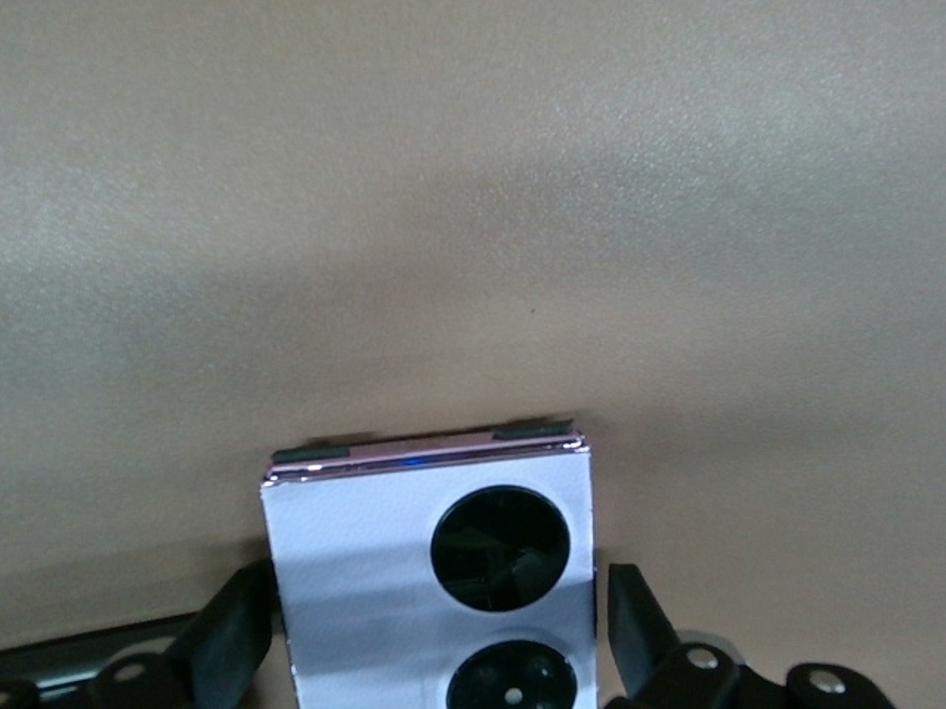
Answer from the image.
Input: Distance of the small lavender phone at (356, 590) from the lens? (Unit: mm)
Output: 131 mm
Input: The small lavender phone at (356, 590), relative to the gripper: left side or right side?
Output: Left
